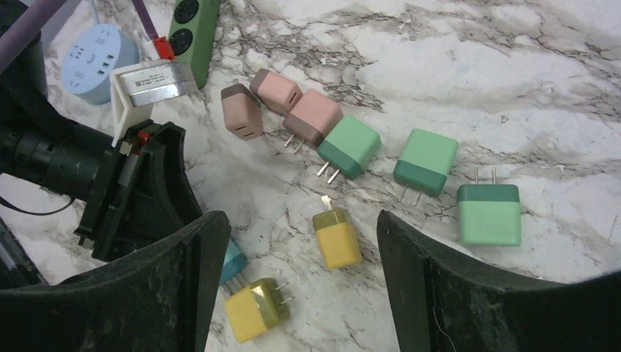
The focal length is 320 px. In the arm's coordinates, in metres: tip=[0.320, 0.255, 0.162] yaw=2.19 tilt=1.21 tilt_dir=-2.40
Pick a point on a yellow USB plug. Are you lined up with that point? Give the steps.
Yellow USB plug: at (337, 238)
Spot straight below the gripper: (348, 243)
Gap right in the image ≈ -0.008 m
Gap up in the image ≈ 0.004 m
Image right, in the arm's axes = (cos(yaw), sin(yaw)) = (cos(2.19), sin(2.19)) = (-0.580, 0.814)
Image up, in the arm's axes = (-sin(yaw), cos(yaw)) = (-0.814, -0.580)
Move = gap right × image right + gap up × image up = -0.008 × (-0.580, 0.814) + 0.004 × (-0.814, -0.580) = (0.001, -0.009) m
New position = tip + move = (0.320, 0.255) + (0.001, -0.009) = (0.321, 0.246) m
Distance to move = √(0.001² + (-0.009)²) = 0.009 m
Lined up (within 0.02 m)? 0.009 < 0.02, so yes
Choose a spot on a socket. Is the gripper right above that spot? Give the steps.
Socket: at (102, 51)
Spot straight below the gripper: (348, 243)
Gap right in the image ≈ -0.326 m
Gap up in the image ≈ 0.266 m
Image right, in the arm's axes = (cos(yaw), sin(yaw)) = (cos(2.19), sin(2.19)) = (-0.580, 0.814)
Image up, in the arm's axes = (-sin(yaw), cos(yaw)) = (-0.814, -0.580)
Move = gap right × image right + gap up × image up = -0.326 × (-0.580, 0.814) + 0.266 × (-0.814, -0.580) = (-0.027, -0.420) m
New position = tip + move = (0.320, 0.255) + (-0.027, -0.420) = (0.293, -0.165) m
Distance to move = √((-0.027)² + (-0.420)²) = 0.421 m
Lined up (within 0.02 m)? 0.421 ≥ 0.02, so no
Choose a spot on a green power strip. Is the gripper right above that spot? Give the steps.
Green power strip: at (195, 16)
Spot straight below the gripper: (348, 243)
Gap right in the image ≈ -0.176 m
Gap up in the image ≈ 0.275 m
Image right, in the arm's axes = (cos(yaw), sin(yaw)) = (cos(2.19), sin(2.19)) = (-0.580, 0.814)
Image up, in the arm's axes = (-sin(yaw), cos(yaw)) = (-0.814, -0.580)
Move = gap right × image right + gap up × image up = -0.176 × (-0.580, 0.814) + 0.275 × (-0.814, -0.580) = (-0.122, -0.303) m
New position = tip + move = (0.320, 0.255) + (-0.122, -0.303) = (0.198, -0.048) m
Distance to move = √((-0.122)² + (-0.303)²) = 0.327 m
Lined up (within 0.02 m)? 0.327 ≥ 0.02, so no
